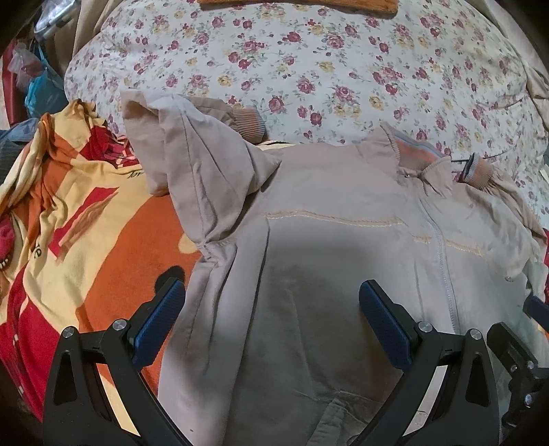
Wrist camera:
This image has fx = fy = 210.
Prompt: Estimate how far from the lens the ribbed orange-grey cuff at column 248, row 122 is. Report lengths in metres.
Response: 0.279 m

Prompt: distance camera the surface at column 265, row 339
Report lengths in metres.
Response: 0.118 m

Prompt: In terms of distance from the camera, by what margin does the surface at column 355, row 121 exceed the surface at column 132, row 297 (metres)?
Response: 0.149 m

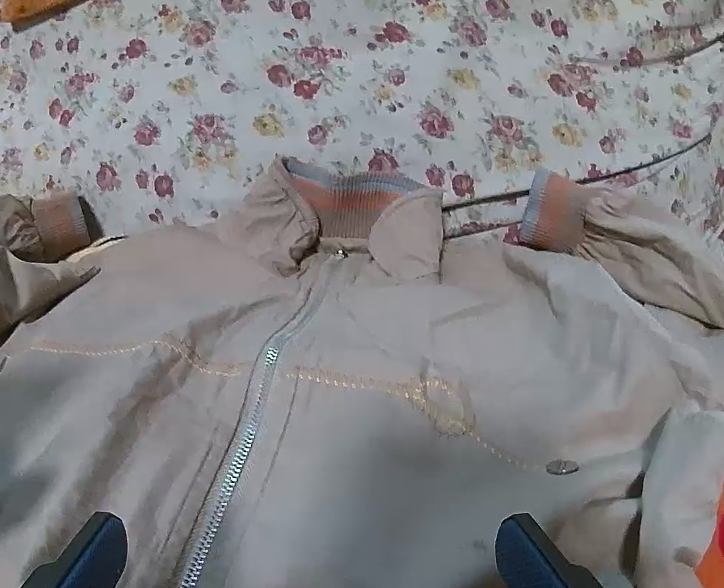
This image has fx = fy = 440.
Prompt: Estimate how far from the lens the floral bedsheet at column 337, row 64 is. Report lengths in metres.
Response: 0.362 m

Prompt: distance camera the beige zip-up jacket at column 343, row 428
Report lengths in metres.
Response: 0.176 m

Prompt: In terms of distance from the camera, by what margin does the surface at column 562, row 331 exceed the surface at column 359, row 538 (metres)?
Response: 0.101 m

